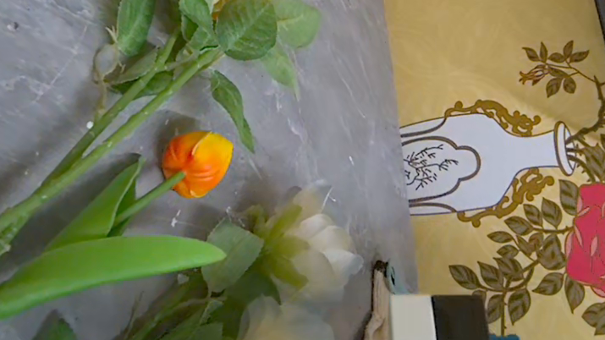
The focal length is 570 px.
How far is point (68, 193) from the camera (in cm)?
25.8
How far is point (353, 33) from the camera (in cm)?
66.9
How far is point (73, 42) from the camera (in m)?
0.278
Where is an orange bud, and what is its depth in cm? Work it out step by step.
Pixel: (197, 156)
Endpoints: (175, 138), (219, 182)
Span in the image = √((219 − 175)² + (182 − 138)²) = 62 px
True span ≈ 3.3 cm
Distance = focal length × true span / span in the image = 570 × 3.3 / 62 = 30.3 cm
